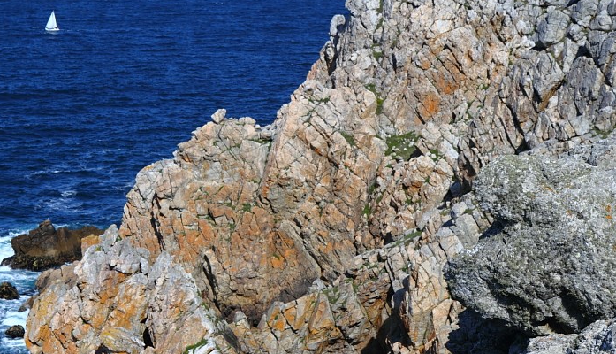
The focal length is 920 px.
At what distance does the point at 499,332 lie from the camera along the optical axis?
2963cm

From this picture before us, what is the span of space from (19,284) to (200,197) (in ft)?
94.9

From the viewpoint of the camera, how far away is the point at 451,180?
5230cm

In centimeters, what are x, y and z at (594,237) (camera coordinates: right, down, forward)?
(799, 169, 2609)

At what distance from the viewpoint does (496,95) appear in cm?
5318

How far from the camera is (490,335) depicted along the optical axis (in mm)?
30458

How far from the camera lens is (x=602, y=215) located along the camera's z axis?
2630 cm

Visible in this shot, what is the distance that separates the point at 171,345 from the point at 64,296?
7700mm

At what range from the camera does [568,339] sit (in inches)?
992

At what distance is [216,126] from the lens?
57.4 metres

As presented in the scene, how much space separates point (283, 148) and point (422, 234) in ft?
41.4

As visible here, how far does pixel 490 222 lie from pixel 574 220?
49.8 ft

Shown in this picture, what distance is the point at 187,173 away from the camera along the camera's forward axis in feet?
184

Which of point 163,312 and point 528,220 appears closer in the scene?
point 528,220

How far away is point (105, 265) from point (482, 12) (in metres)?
27.7

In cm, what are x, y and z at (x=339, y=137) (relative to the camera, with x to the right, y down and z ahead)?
(191, -237, 5586)

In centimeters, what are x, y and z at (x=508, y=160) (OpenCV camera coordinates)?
(593, -48, 2757)

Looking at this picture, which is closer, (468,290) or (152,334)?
(468,290)

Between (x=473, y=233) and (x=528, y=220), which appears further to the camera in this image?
(x=473, y=233)

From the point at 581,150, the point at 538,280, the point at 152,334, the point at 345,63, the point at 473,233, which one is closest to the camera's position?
the point at 538,280

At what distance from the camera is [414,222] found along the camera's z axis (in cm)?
5105

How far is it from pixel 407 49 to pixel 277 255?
51.3ft

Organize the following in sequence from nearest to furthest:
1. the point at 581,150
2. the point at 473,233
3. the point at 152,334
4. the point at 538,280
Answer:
the point at 538,280 < the point at 581,150 < the point at 473,233 < the point at 152,334
